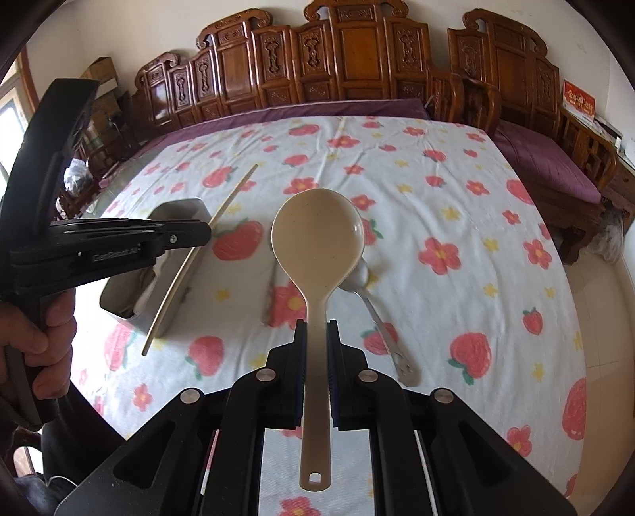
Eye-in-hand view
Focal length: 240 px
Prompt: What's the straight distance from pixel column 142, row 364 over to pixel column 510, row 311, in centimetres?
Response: Approx. 45.0 centimetres

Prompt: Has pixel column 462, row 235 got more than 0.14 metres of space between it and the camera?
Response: Yes

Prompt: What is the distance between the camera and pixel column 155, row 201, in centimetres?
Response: Approx. 47.4 centimetres

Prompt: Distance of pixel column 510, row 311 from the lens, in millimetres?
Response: Approx. 209 millimetres

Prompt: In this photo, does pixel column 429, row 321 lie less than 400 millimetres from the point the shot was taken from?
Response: Yes

